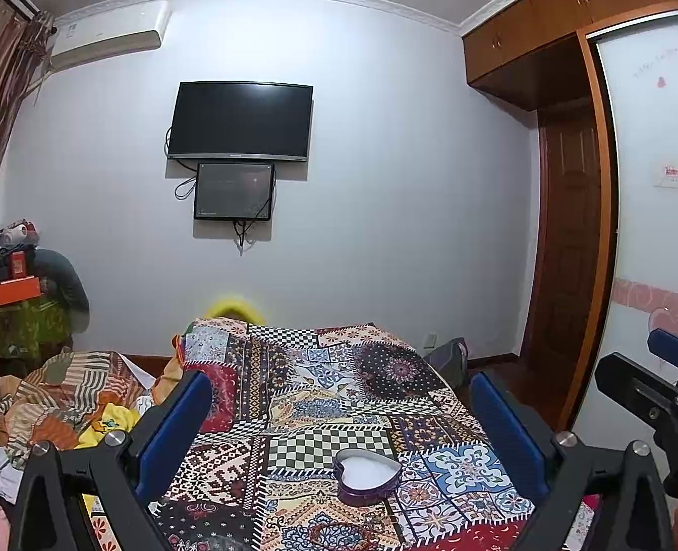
What distance separates the TV at pixel column 240, row 121 from the camera? (Unit: centimetres) Round it.
Answer:
138 centimeters
Looking at this photo, what's the depth of the patchwork bed cover at pixel column 321, row 393? (Unit: centimetres) Round it.
Answer:
71 centimeters
At what distance from the camera does pixel column 238, row 479 appear? (Unit: centimetres) Round it.
Answer:
36 centimeters
What's the depth to pixel column 332, row 511? (Unit: centimetres) Round it.
Answer:
31 centimeters
Camera-to-pixel column 487, row 531 range? (Unit: centimetres) Round it.
Answer:
24 centimeters
Which has the larger depth value, the purple heart-shaped tin at pixel column 367, row 475 or pixel column 158, row 306?
Answer:
pixel column 158, row 306
What's the depth of pixel column 453, row 532 in this frame? (Unit: centimetres) Round it.
Answer:
25 centimeters
Pixel column 452, row 193 — depth? (Unit: centimetres) Round it.
Answer:
181 centimeters
